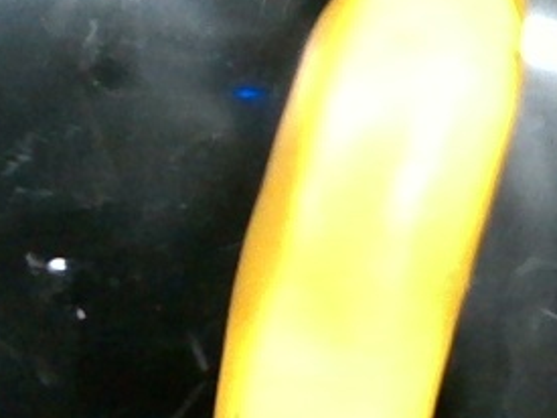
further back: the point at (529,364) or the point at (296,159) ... The point at (529,364)
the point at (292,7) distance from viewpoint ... 0.15 m
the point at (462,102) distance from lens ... 0.11 m
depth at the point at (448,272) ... 0.12 m
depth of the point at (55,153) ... 0.15 m
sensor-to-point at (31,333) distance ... 0.16 m
